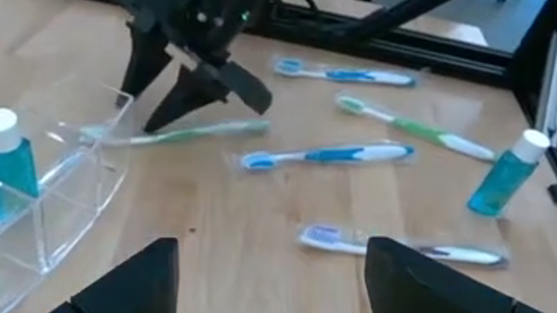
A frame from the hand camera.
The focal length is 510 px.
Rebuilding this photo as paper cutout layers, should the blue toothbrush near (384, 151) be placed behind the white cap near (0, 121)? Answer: yes
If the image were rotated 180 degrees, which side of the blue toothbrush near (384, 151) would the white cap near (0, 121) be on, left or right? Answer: right
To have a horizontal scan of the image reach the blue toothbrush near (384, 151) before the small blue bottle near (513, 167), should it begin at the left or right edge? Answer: left
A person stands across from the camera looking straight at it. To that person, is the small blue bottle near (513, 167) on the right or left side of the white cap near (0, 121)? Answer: left
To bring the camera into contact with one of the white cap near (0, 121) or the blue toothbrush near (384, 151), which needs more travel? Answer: the blue toothbrush
